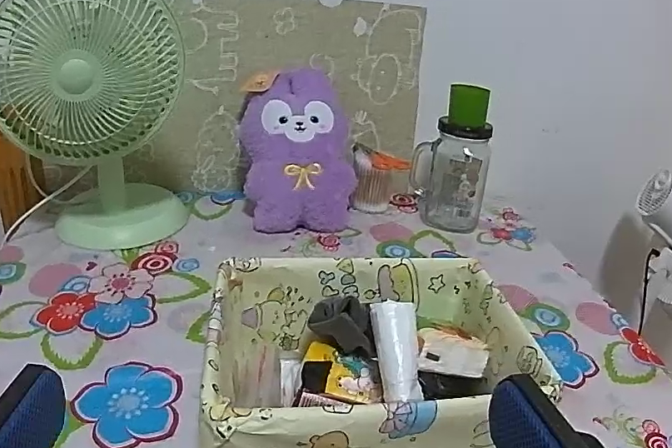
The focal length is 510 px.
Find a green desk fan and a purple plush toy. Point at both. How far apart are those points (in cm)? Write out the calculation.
Green desk fan: at (82, 63), depth ≈ 44.5 cm
Purple plush toy: at (294, 127), depth ≈ 62.6 cm
Difference across the image ≈ 20.9 cm
Depth difference = 62.6 - 44.5 = 18.1 cm
Straight-line distance = sqrt(difference across the image^2 + depth difference^2) = sqrt(20.9^2 + 18.1^2) = 27.6 cm
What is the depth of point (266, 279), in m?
0.365
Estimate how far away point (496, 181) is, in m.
0.774
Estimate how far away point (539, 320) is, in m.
0.460
